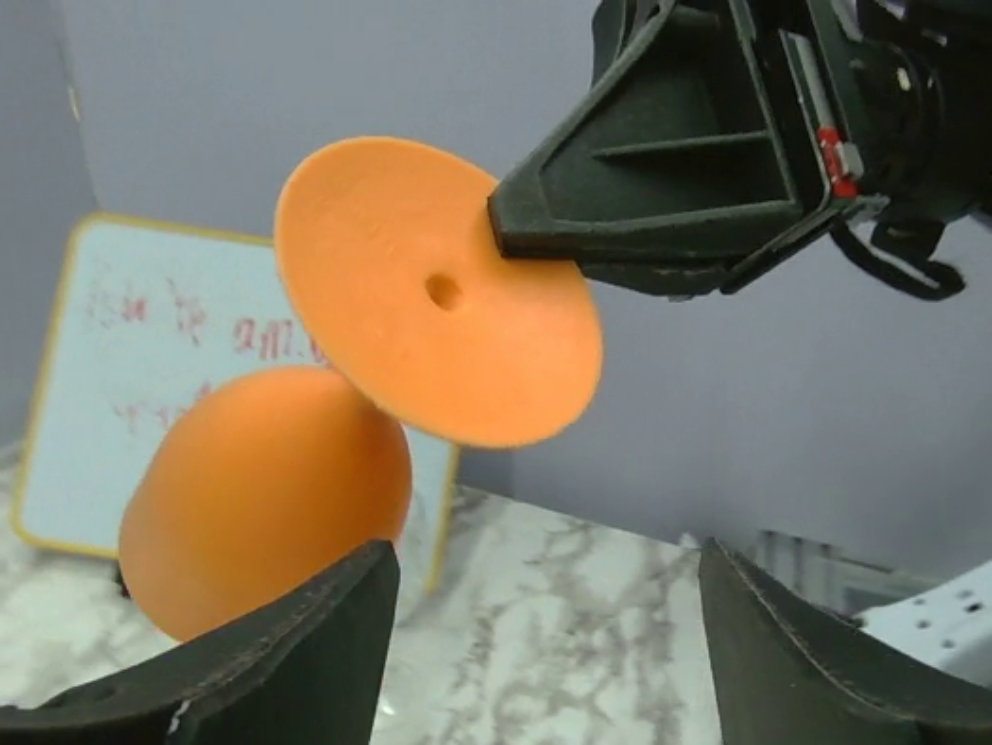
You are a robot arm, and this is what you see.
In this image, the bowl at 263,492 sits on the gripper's left.
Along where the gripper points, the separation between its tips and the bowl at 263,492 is 3.9 centimetres.
